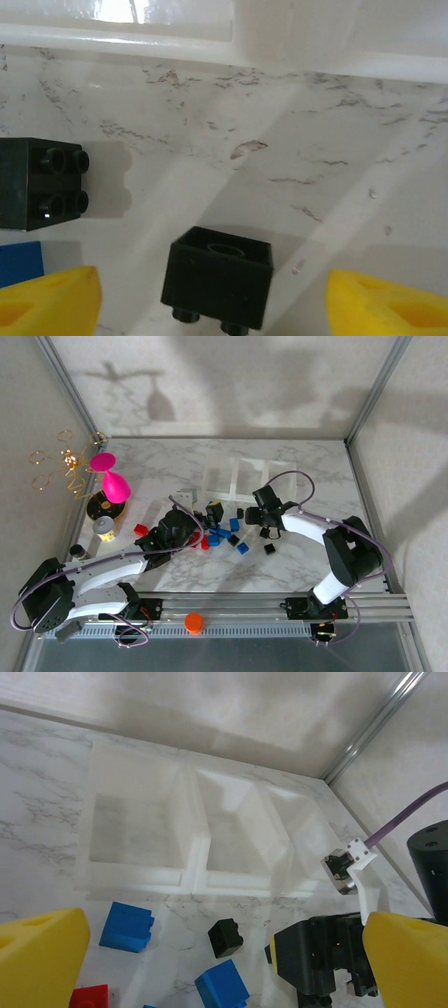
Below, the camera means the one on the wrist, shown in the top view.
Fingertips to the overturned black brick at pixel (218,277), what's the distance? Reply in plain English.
Distance is 0.004 meters.
